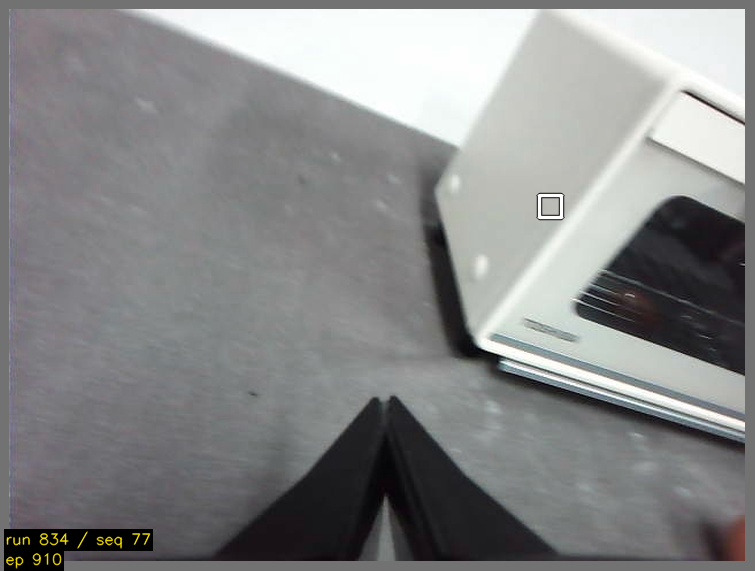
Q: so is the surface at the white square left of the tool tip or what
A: No
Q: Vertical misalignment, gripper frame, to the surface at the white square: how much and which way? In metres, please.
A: 0.011 metres up
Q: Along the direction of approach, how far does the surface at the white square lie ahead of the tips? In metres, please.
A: 0.180 metres
